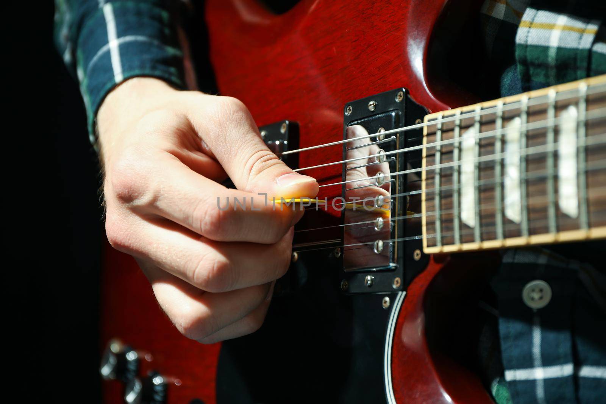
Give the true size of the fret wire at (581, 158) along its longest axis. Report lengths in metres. approx. 0.053 m
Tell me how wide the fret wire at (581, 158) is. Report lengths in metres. approx. 0.003 m
